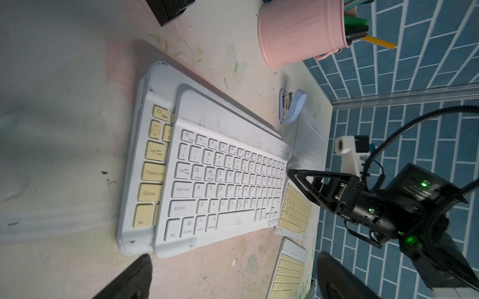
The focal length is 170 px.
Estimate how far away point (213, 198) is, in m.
0.19
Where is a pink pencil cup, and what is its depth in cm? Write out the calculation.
Location: (300, 26)
Endpoints: (258, 36), (343, 23)
Size in the image = √((343 − 258)² + (36 − 23)²) = 86 px
Real size ≈ 11.3 cm
Distance from the camera = focal length × real size ÷ size in the image = 170 × 11.3 ÷ 86 = 22.3 cm
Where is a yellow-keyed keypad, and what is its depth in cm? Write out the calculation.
Location: (143, 212)
Endpoints: (141, 227), (145, 204)
Size in the image = √((145 − 141)² + (227 − 204)²) = 23 px
Real size ≈ 1.8 cm
Distance from the camera = focal length × real size ÷ size in the image = 170 × 1.8 ÷ 23 = 13.3 cm
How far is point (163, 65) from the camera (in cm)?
14.1
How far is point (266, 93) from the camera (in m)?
0.29
